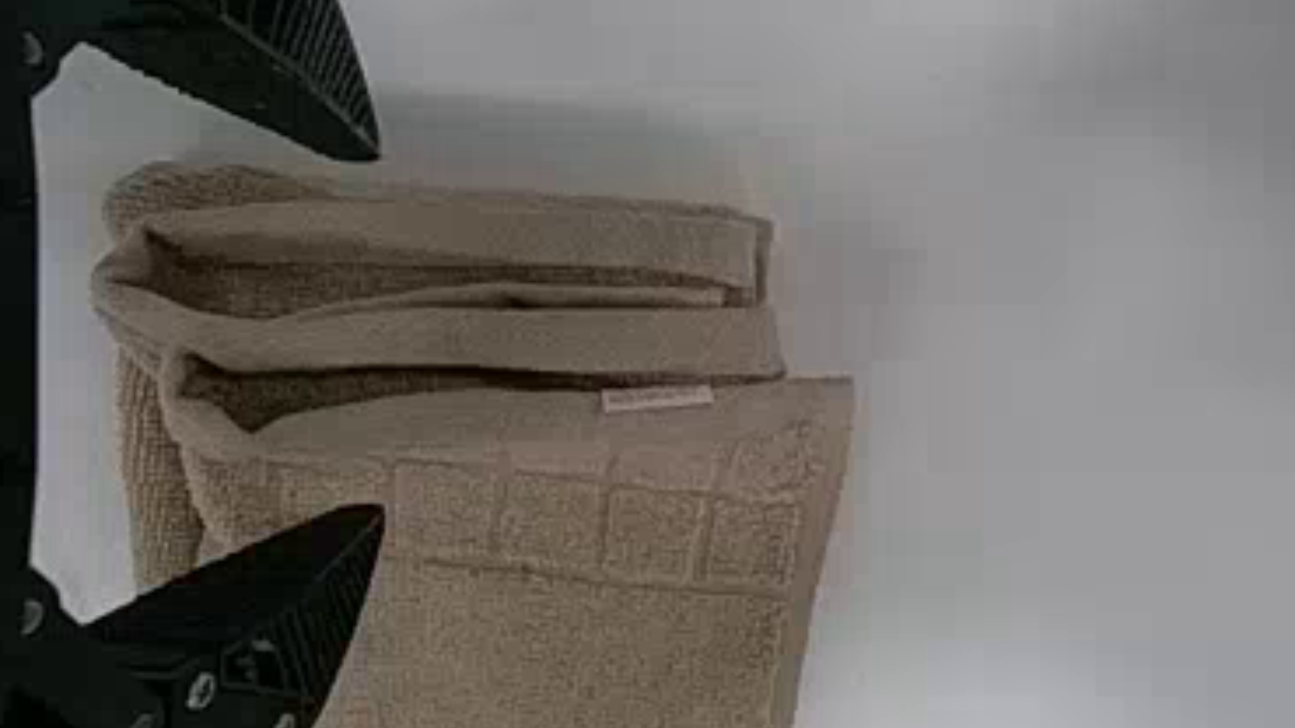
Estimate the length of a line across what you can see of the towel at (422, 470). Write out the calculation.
Actual span ~ 20.1 cm
Endpoints: (124, 446), (836, 505)
Apparent span = sqrt((836 - 124)**2 + (505 - 446)**2) = 714 px
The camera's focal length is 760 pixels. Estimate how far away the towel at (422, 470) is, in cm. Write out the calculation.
Distance from the camera = focal length * actual span / apparent span = 760 * 20.1 / 714 = 21.4 cm
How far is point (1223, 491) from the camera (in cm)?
27.0
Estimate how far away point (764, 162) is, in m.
0.23
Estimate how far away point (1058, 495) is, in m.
0.26
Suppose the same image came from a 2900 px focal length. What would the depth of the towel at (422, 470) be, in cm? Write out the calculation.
Distance from the camera = focal length * actual span / apparent span = 2900 * 20.1 / 714 = 81.6 cm
